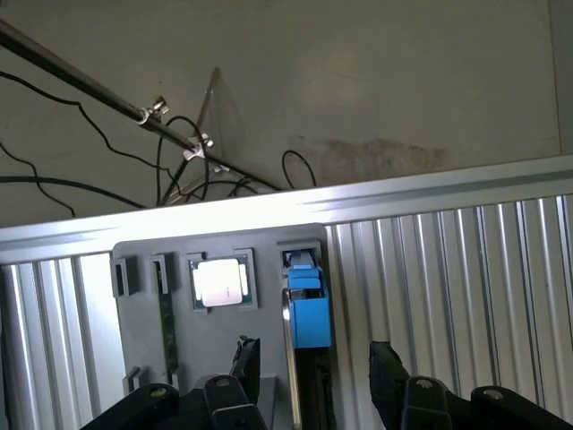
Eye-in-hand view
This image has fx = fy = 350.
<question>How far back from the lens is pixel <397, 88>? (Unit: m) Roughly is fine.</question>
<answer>1.18 metres.</answer>
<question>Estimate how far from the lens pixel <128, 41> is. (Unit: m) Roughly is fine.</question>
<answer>1.20 metres.</answer>
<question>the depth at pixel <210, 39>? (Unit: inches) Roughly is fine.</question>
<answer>47 inches.</answer>
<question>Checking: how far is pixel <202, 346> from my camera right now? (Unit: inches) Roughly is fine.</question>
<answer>13 inches.</answer>
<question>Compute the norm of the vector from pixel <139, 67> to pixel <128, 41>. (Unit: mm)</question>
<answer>100 millimetres.</answer>
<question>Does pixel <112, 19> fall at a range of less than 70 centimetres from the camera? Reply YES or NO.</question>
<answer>NO.</answer>
